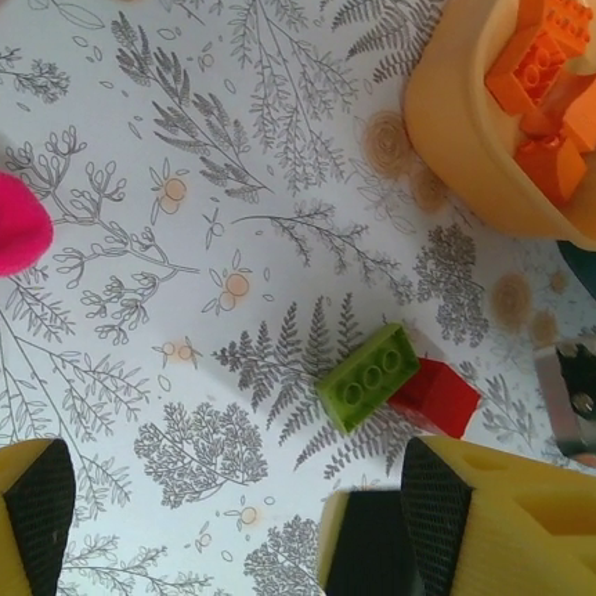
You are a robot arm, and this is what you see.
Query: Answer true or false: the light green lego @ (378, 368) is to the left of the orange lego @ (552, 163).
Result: true
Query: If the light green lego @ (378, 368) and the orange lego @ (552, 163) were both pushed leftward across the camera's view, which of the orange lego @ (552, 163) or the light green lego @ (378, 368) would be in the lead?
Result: the light green lego
